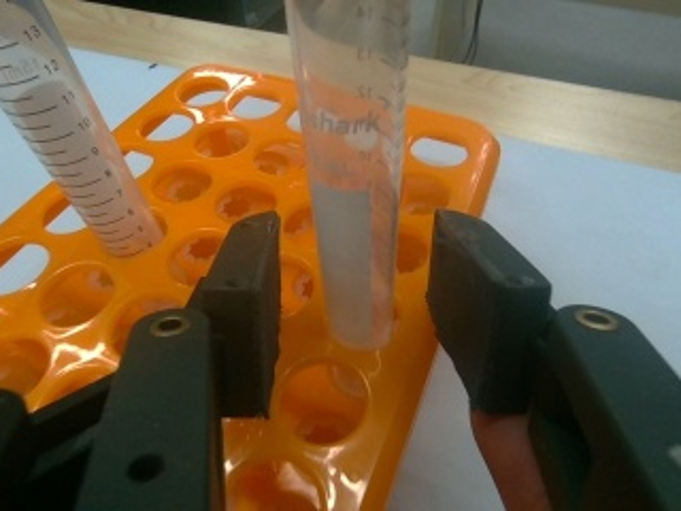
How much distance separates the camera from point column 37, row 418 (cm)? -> Looks like 6.3 cm.
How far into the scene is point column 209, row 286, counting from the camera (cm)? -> The depth is 7.3 cm.
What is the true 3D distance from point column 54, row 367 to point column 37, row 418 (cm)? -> I'd say 4.3 cm.
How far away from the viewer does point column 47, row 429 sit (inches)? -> Looks like 2.5 in.
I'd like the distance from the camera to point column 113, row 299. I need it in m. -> Around 0.112 m.
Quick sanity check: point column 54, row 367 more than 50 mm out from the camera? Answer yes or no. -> Yes.
